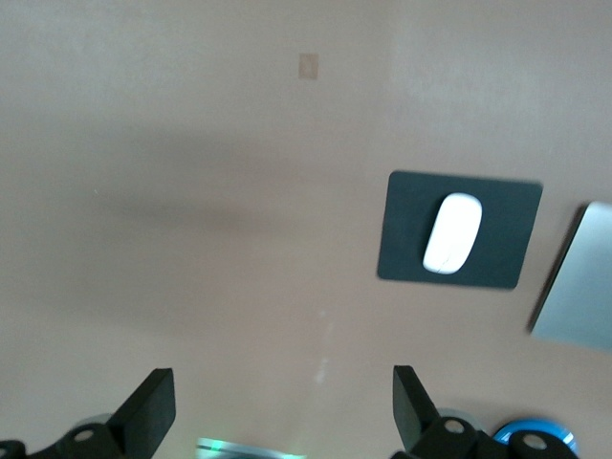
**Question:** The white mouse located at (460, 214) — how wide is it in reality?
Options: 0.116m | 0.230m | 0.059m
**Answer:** 0.059m

